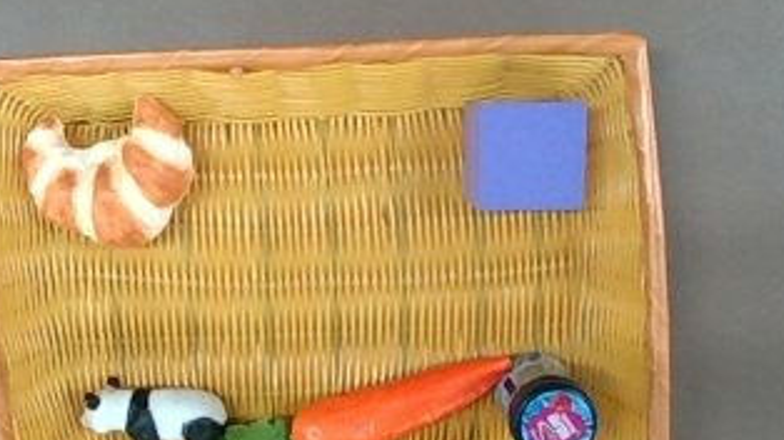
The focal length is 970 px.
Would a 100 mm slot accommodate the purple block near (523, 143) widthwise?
Yes.
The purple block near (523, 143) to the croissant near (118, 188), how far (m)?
0.233 m.
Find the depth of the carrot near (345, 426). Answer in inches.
23.2 in.
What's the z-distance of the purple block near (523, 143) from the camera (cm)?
54.1 cm.
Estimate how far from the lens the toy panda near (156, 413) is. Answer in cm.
59.4 cm.
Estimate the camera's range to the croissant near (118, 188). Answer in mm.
561 mm.
